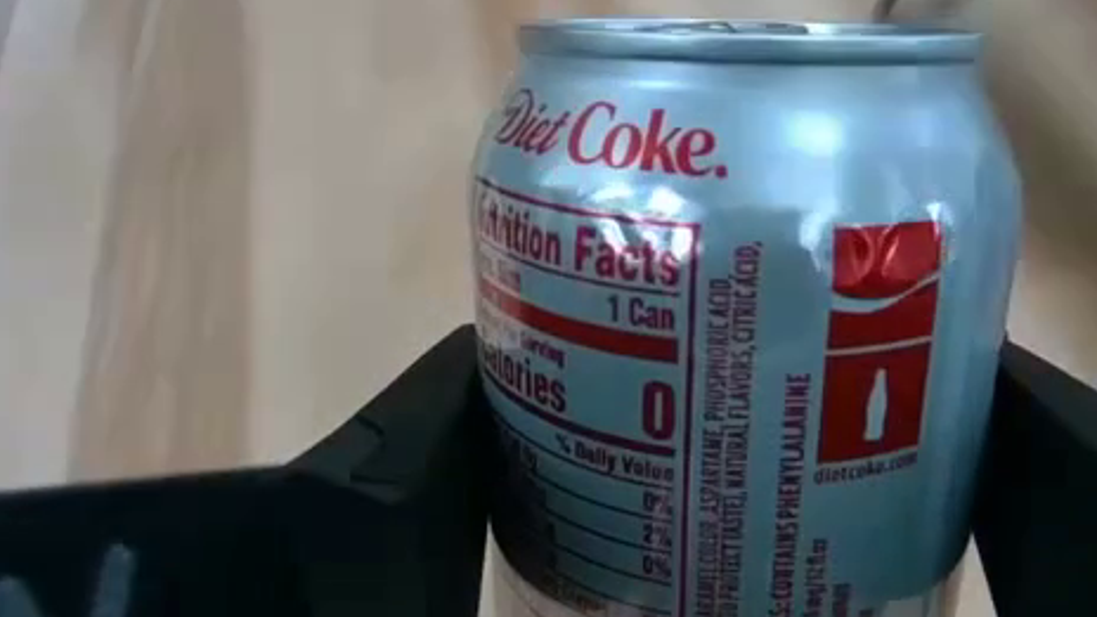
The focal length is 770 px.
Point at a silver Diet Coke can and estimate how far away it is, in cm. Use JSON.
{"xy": [736, 327], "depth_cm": 6.5}
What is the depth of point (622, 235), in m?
0.065
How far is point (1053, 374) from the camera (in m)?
0.087
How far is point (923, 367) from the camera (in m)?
0.069
